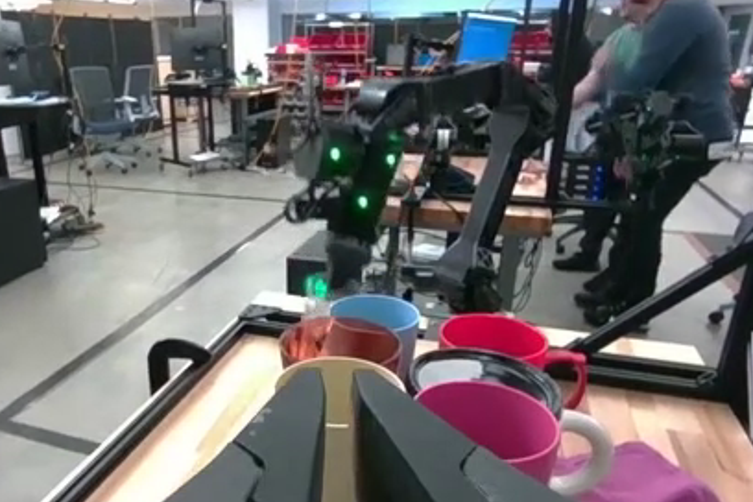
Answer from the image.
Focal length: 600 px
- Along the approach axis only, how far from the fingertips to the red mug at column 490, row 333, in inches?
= 14.3
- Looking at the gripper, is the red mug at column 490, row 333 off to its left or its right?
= right
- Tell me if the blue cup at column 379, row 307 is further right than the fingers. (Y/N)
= Y
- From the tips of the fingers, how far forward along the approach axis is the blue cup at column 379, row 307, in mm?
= 396
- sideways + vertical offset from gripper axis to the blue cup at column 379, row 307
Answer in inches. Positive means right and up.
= [2.6, -5.3]
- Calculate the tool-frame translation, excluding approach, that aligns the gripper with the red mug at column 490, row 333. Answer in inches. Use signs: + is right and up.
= [6.1, -5.7]
